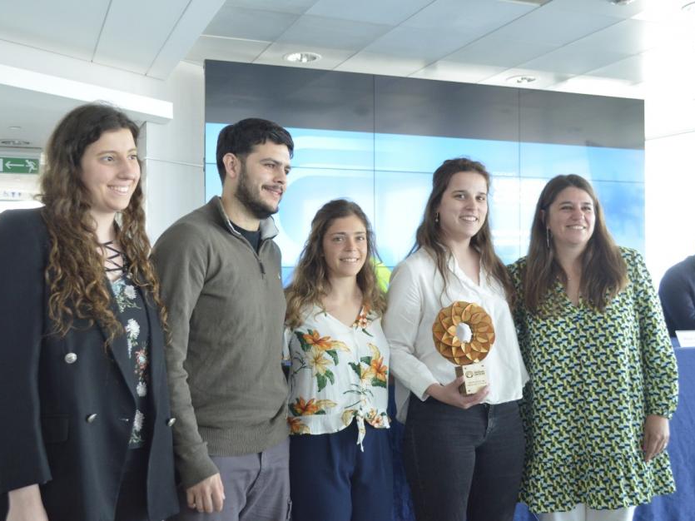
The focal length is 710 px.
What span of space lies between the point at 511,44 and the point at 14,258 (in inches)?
235

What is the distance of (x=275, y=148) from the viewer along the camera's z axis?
2016mm

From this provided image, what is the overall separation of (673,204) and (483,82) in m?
5.05

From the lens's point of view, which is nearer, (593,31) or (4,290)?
(4,290)

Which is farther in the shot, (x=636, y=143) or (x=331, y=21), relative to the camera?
(x=636, y=143)

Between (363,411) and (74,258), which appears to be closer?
(74,258)

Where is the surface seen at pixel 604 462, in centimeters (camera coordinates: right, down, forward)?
(79, 62, 219)

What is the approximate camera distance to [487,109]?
7857mm

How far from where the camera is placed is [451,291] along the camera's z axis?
2187 millimetres

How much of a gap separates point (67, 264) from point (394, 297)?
1.06m

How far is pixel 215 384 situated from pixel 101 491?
439 millimetres

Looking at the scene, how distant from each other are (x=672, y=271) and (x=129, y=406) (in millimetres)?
4017

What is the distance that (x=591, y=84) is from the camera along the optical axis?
8.18 m

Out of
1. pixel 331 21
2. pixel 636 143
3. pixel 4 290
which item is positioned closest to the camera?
pixel 4 290

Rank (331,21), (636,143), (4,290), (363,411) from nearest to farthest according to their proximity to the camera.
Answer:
(4,290) < (363,411) < (331,21) < (636,143)

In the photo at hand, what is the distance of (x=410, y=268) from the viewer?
2211 mm

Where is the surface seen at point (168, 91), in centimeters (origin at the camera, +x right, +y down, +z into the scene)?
(-185, -174, 726)

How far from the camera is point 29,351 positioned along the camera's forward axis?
4.42 feet

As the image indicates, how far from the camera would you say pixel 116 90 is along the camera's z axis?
22.1ft

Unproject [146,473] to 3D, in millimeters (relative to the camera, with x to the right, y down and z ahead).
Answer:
(-440, 468, 1536)

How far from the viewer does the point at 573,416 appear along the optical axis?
222 cm

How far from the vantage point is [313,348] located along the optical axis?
205 centimetres

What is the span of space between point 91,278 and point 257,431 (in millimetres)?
641
